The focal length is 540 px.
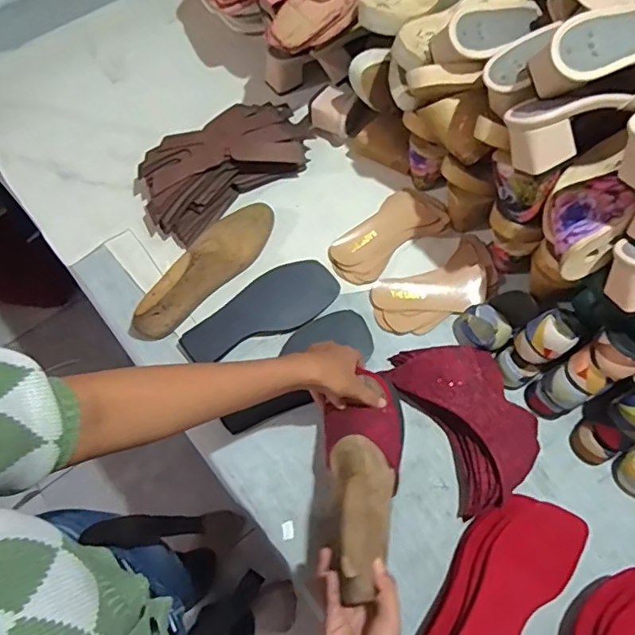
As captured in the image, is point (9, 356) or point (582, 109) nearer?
point (9, 356)

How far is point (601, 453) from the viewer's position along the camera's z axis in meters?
0.640

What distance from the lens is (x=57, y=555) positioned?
0.914 feet

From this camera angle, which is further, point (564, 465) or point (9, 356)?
point (564, 465)

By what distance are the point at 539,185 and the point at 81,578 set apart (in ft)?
1.868

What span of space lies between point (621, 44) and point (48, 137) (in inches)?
30.11

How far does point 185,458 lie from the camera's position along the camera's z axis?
4.637ft

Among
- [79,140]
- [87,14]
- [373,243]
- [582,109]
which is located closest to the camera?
[582,109]

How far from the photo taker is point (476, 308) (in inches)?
27.24

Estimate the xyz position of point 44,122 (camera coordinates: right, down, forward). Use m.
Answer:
(-0.421, -0.301, 0.832)

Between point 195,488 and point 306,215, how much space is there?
0.929 m

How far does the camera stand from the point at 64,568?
0.279 metres

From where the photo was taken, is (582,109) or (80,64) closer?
(582,109)

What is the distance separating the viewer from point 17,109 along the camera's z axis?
0.830 metres

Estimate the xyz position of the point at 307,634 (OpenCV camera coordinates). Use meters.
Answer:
(-0.022, 0.705, 1.201)

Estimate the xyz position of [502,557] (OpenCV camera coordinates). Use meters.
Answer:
(0.194, 0.252, 0.567)

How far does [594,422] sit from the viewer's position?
2.170 ft

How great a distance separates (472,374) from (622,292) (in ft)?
0.608

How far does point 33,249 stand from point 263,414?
1065mm

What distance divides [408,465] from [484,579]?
0.484 feet

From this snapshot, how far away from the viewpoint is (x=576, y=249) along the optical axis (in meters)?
0.534

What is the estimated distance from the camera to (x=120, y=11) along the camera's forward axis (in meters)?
0.923

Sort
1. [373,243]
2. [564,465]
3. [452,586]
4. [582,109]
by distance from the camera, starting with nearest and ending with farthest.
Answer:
[582,109], [452,586], [564,465], [373,243]
